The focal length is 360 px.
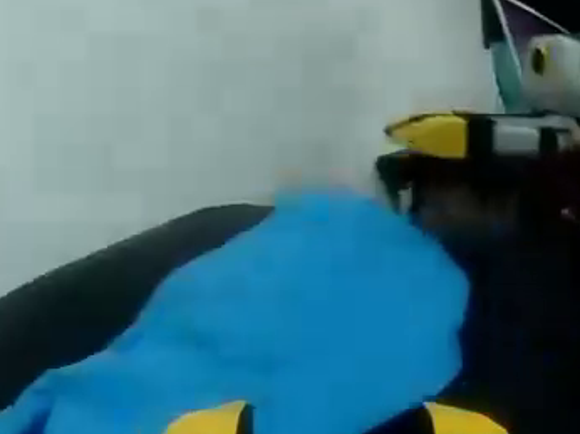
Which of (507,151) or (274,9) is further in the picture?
(274,9)

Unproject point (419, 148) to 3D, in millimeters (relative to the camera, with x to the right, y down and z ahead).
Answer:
(83, -46, 217)

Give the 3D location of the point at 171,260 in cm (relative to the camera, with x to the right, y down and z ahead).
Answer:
(-16.0, 5.6, 45.9)

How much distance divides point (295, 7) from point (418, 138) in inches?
34.52

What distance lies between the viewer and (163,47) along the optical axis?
25.54 inches

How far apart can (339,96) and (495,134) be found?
3.096 feet

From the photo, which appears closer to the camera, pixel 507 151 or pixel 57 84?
pixel 507 151

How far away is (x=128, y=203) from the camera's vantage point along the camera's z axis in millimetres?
644

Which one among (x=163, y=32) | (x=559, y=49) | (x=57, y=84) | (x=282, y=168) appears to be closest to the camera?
(x=559, y=49)

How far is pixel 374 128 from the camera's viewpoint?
1.260m

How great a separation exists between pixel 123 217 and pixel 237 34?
0.494 metres

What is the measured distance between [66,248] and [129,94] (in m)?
0.308

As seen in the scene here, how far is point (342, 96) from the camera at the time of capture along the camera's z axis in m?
1.100

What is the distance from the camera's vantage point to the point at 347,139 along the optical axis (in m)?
1.147

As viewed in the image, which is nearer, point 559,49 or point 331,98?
point 559,49

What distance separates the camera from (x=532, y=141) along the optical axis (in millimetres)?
191

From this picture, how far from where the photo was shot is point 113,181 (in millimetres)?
615

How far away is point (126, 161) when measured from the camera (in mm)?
632

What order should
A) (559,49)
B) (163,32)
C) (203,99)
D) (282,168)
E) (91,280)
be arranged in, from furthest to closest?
(282,168) > (203,99) > (163,32) > (91,280) > (559,49)

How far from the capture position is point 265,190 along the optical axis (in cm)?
91.5

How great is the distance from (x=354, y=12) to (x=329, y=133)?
1.530 ft

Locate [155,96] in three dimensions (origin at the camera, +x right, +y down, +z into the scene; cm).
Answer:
(-27.7, -24.6, 65.7)

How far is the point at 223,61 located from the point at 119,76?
259mm
